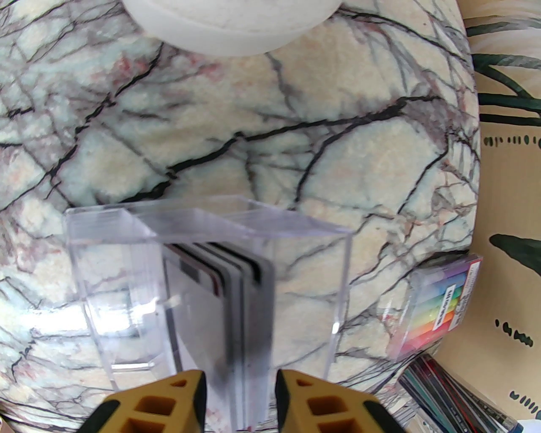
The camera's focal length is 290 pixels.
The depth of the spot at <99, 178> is 12.4 cm.
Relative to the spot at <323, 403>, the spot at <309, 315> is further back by 11.6 cm.
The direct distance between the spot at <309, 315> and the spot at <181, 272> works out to 11.7 cm.
